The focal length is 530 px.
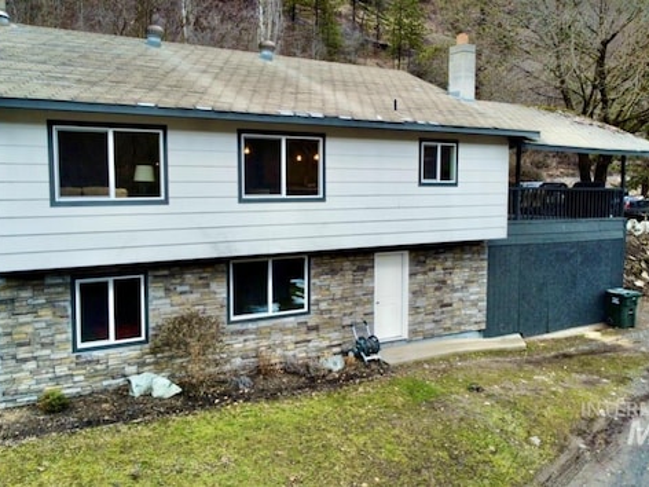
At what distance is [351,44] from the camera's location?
37.0 metres

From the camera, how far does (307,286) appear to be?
10.2 meters

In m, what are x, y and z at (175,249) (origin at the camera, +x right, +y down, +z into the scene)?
(-2.37, 0.10, 8.38)

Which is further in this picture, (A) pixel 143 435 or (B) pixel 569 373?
(B) pixel 569 373

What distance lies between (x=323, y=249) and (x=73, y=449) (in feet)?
16.9

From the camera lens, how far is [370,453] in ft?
23.0

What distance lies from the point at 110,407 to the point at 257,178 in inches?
171

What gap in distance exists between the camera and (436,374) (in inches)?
399

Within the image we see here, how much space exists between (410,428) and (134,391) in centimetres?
428

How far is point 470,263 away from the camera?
12363mm

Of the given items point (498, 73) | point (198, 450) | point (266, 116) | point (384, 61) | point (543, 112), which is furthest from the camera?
point (384, 61)

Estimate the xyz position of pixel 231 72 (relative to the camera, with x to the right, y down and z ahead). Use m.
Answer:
(-1.87, -3.44, 10.63)

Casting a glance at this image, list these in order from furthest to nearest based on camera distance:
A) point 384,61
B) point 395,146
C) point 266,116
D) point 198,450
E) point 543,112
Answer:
point 384,61, point 543,112, point 395,146, point 266,116, point 198,450

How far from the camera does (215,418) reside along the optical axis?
25.2 feet

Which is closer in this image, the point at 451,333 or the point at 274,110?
the point at 274,110

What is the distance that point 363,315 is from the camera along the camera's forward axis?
10965mm

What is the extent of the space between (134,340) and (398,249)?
5574 millimetres

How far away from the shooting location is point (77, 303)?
26.4 ft

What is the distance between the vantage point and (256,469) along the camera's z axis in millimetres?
6414

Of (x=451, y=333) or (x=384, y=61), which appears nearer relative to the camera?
(x=451, y=333)

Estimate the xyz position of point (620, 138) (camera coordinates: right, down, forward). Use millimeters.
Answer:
(8542, -3036, 15512)

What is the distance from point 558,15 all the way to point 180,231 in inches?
697

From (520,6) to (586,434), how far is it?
57.7 ft
